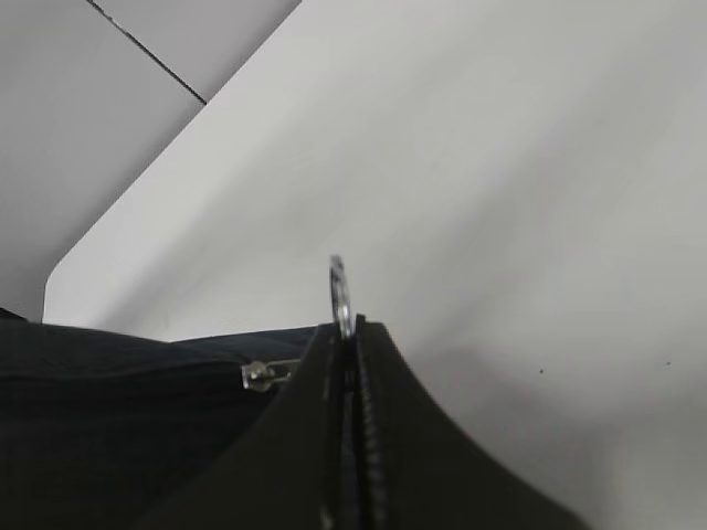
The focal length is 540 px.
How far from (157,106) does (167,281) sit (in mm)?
322

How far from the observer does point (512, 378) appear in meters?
0.260

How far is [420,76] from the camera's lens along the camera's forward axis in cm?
46.2

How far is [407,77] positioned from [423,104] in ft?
0.167

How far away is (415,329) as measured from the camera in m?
0.313

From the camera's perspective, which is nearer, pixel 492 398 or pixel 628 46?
pixel 492 398

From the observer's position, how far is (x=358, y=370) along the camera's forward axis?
0.318ft

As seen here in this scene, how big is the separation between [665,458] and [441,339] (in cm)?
12.0

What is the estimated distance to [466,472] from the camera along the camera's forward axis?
0.066 meters

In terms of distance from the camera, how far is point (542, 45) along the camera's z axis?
38.8cm

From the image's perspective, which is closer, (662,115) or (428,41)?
(662,115)

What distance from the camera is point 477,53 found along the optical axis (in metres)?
0.431

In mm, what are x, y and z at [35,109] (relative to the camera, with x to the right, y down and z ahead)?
(-399, -169, 682)

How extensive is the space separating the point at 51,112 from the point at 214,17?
0.242 meters

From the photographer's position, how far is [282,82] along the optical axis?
0.638m

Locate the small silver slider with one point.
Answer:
[263, 377]

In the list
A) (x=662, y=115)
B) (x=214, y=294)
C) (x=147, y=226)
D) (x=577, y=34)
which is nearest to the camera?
(x=662, y=115)

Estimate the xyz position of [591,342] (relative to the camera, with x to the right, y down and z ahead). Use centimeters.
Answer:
(10.6, 4.4, 24.6)
